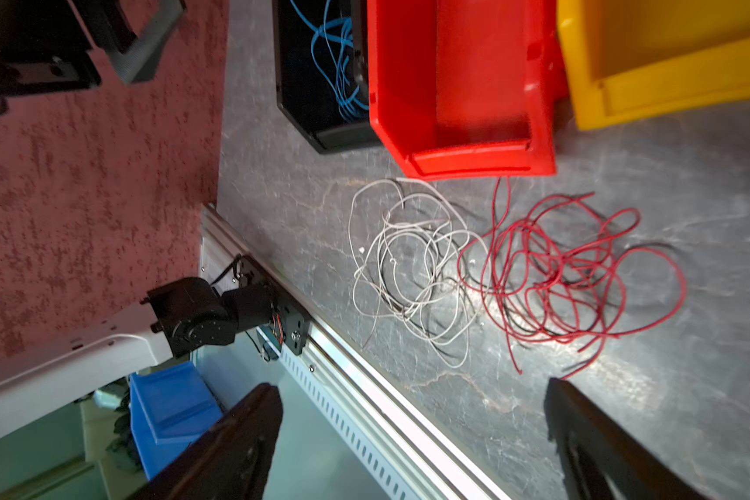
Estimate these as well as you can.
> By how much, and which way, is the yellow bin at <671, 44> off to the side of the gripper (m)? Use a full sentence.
To be in line with the yellow bin at <671, 44>, the fingertips should slide 0.154 m to the right.
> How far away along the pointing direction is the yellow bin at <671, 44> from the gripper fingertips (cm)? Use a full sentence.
The axial distance from the jaws to the yellow bin at <671, 44> is 14.0 cm.
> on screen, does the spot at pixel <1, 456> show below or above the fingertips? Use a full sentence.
The spot at pixel <1, 456> appears below the fingertips in the frame.
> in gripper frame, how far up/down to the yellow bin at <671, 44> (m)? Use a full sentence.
In the end effector's frame, the vertical correction needed to align with the yellow bin at <671, 44> is 0.103 m up.
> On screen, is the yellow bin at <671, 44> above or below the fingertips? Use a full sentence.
The yellow bin at <671, 44> appears above the fingertips in the image.
